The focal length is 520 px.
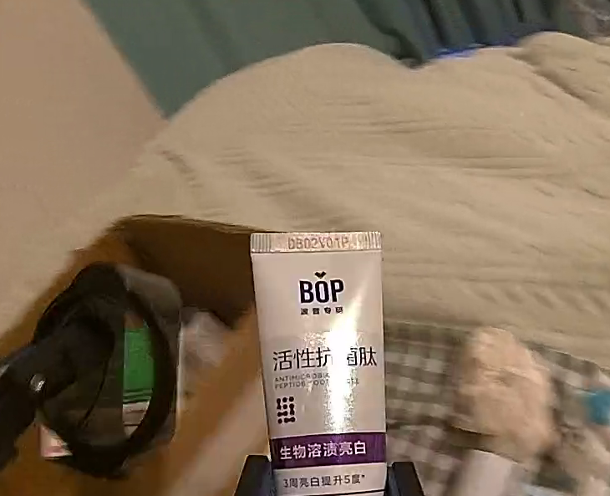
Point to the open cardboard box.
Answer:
(180, 273)

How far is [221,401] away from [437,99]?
1.582ft

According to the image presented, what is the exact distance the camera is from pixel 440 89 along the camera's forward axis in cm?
63.0

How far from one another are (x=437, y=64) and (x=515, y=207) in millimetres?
358

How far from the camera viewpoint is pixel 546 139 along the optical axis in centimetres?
48.4

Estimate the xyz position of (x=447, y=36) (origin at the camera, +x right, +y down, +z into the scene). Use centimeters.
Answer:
(60.2, -94.9, 207.9)

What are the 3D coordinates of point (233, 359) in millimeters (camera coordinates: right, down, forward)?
(-39, 60, 275)

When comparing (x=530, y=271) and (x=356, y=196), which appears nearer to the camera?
(x=530, y=271)

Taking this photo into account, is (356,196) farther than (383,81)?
No

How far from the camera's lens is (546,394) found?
0.943 ft

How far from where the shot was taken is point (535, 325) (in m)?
0.333

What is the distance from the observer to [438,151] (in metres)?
0.539

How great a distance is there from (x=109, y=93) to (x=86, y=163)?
14.7cm

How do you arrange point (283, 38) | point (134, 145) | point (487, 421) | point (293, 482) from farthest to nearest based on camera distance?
point (283, 38) > point (134, 145) > point (487, 421) > point (293, 482)

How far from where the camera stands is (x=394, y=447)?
0.336 metres

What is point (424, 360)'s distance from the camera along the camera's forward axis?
37.1cm

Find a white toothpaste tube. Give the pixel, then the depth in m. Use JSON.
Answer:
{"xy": [327, 432], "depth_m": 0.101}

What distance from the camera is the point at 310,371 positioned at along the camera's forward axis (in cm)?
10.4

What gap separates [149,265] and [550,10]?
82.20 inches

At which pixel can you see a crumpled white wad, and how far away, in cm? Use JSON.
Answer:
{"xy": [506, 391], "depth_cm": 28.6}
